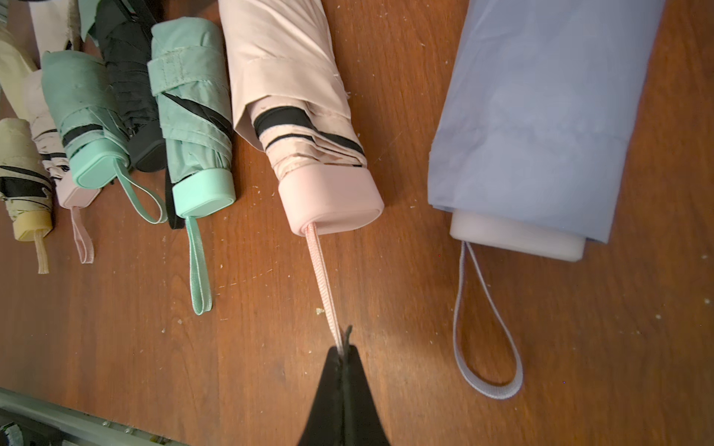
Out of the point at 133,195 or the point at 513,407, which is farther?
the point at 133,195

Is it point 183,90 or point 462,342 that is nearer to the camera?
point 462,342

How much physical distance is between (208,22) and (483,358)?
0.305 meters

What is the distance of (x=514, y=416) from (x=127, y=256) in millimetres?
360

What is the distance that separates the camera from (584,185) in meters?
0.099

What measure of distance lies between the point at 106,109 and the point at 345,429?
1.161 ft

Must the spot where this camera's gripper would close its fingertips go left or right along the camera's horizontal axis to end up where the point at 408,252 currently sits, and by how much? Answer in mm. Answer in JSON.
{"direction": "right", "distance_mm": 37}

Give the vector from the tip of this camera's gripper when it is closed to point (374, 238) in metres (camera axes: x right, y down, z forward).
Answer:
(0.017, -0.040, 0.068)

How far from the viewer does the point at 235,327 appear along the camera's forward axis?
203mm

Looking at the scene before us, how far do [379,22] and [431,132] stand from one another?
3.38 inches

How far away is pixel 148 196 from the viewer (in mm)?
265

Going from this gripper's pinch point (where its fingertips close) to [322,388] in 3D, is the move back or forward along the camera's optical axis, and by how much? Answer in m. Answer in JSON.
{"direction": "back", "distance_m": 0.020}

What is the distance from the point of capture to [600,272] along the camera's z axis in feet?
0.391

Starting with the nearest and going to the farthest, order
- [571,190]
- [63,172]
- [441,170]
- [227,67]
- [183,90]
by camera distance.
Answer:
[571,190] → [441,170] → [183,90] → [227,67] → [63,172]

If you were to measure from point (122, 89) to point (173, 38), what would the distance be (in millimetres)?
79

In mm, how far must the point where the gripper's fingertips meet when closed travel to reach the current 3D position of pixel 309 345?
90

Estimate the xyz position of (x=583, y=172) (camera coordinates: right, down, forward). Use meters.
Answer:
(0.093, -0.018, 0.099)

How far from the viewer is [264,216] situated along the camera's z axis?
200mm

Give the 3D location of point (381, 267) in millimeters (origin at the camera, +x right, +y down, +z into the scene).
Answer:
(22, 28, 159)

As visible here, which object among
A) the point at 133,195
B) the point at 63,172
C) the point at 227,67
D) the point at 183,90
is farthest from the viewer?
the point at 63,172

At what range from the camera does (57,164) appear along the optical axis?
12.13 inches

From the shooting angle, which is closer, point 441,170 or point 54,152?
point 441,170

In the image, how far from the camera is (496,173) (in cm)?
10.7

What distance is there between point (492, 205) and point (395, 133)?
3.13 inches

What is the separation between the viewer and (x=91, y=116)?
0.248 m

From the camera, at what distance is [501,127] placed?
10.8 cm

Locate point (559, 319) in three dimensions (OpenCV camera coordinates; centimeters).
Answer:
(10.5, 4.6, 12.3)
